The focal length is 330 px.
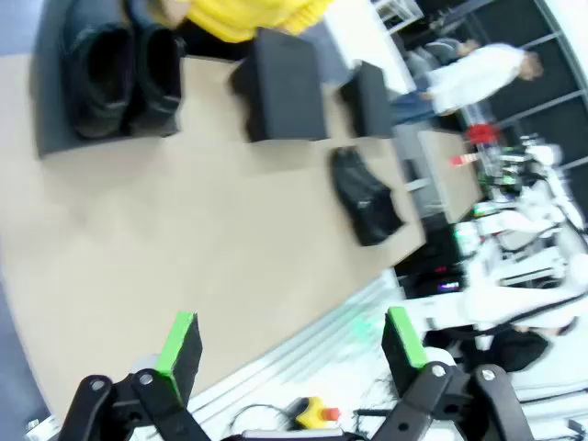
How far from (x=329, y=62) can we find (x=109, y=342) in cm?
104.2

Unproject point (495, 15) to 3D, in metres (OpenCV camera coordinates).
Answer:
(2.536, -2.635, 3.015)

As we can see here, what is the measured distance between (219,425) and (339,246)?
0.489 meters

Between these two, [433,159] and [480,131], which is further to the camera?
[480,131]

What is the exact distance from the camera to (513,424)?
0.234 feet

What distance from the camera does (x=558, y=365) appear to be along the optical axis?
2044 mm

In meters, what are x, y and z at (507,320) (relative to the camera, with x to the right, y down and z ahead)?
(0.597, 0.263, 0.769)

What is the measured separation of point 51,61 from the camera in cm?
33.4

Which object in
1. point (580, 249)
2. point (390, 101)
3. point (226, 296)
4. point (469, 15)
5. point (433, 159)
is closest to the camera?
point (226, 296)

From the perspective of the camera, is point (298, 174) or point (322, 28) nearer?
point (298, 174)

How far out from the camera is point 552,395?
184.6 cm

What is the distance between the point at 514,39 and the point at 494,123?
3.843 feet

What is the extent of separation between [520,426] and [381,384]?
106.3cm

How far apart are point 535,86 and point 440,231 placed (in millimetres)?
2942

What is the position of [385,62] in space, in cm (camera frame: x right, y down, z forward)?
(46.6, -82.1, 150.3)

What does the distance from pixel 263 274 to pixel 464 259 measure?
5.754 feet

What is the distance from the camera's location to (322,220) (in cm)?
77.5

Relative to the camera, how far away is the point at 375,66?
997 mm

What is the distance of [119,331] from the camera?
396 millimetres

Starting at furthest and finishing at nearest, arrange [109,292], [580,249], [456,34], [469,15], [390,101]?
[456,34] → [469,15] → [390,101] → [580,249] → [109,292]

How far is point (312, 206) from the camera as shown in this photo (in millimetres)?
759

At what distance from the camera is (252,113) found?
641 millimetres
